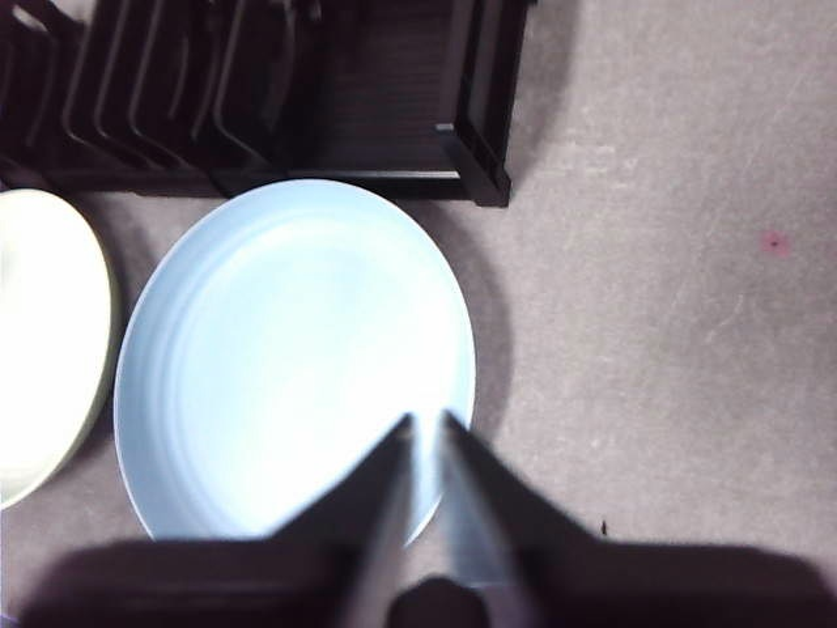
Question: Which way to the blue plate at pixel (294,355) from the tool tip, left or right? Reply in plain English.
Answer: Easy: left.

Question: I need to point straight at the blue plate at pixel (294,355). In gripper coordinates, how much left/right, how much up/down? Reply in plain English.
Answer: It's 7.1 cm left and 6.3 cm down.

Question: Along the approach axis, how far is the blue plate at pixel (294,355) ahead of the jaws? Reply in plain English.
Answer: I'd say 17.1 cm.

